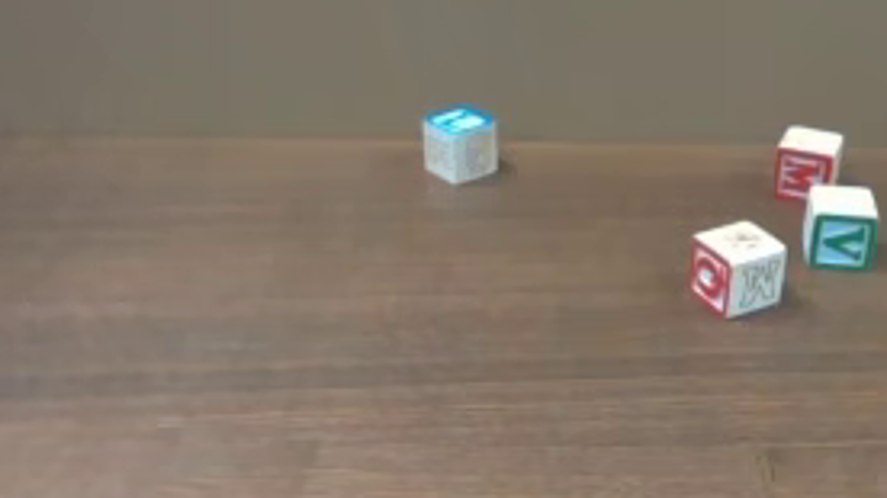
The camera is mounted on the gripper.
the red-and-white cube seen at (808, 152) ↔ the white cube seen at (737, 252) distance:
12.1 cm
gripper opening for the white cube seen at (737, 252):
3.9 cm
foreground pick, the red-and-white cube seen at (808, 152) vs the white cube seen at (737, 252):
The white cube
